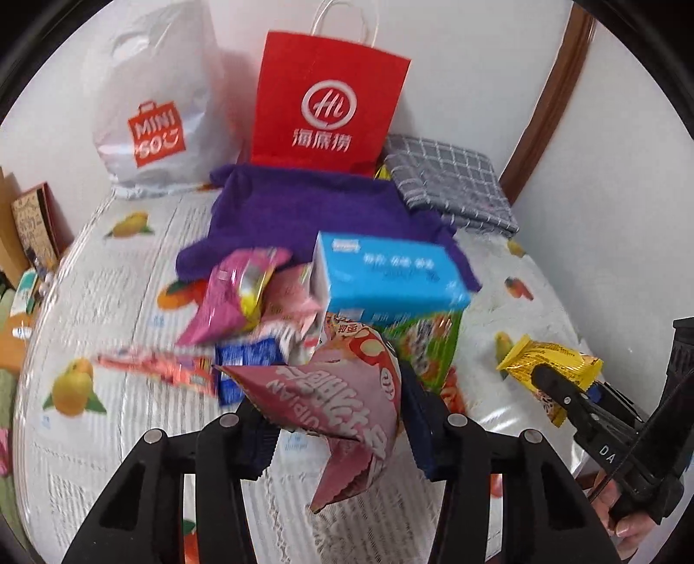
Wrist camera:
> is the camera less than 860 millimeters away from the surface at (454, 212)
Write 1 for yes and 0 for no.
1
> How long would a straight line from the surface at (327, 195) to the surface at (454, 212) be, in mm? Leave out the unit.
233
> Of the surface at (391, 259) and the surface at (512, 149), which one is farther from the camera?
surface at (512, 149)
> Can you tell how far the surface at (391, 111) is from the camera, in mm? Leave out the unit.
359
> In this picture, how far from the camera is the surface at (505, 375), in mm? Leave out the unit.
271
> The surface at (505, 375) from the surface at (391, 111), distance, in mm? Leave out the unit.
433
> I'd like the distance from the camera to the surface at (327, 195). Report lengths in mm. Leave out the unit.
424
> Estimate the distance that separates the surface at (139, 185) and the surface at (391, 259). Report lengths in mm. Leave out the unit.
418
